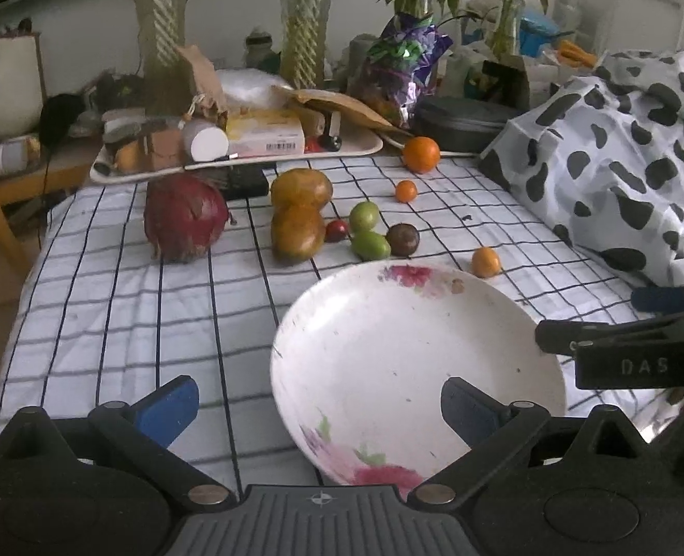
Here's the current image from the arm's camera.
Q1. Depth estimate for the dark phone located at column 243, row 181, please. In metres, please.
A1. About 0.431 m

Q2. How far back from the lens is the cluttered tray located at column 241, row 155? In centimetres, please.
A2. About 49.5 cm

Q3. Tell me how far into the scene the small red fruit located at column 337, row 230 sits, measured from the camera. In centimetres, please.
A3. About 37.2 cm

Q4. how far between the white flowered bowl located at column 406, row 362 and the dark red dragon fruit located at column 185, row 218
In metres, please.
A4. About 0.209 m

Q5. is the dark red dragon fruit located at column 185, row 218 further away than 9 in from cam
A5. Yes

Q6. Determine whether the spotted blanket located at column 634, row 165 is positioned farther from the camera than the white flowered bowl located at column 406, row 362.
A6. Yes

